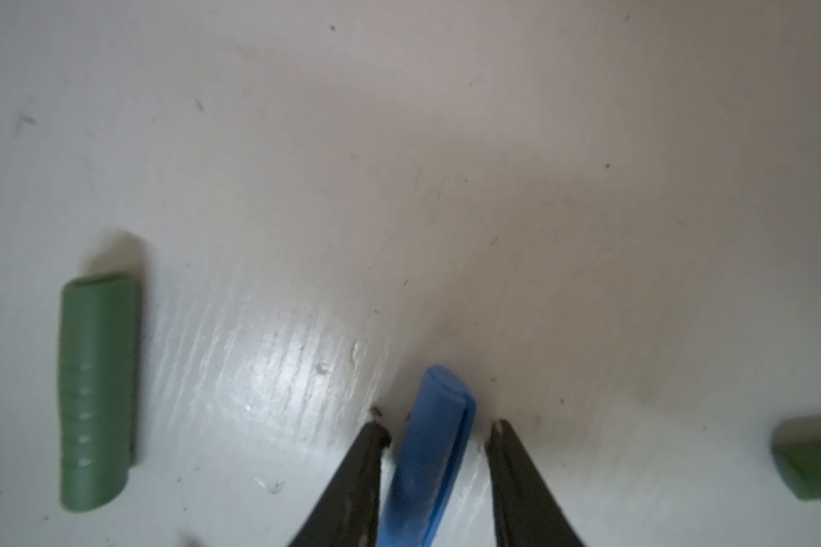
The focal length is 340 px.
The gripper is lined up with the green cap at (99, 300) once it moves 77 mm to the left and 42 mm up.
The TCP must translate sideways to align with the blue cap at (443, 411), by 3 mm to the right.
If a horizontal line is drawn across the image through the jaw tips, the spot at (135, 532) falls below it.
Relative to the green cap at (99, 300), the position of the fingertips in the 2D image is lower.
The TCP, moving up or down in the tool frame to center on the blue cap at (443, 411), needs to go 13 mm up.
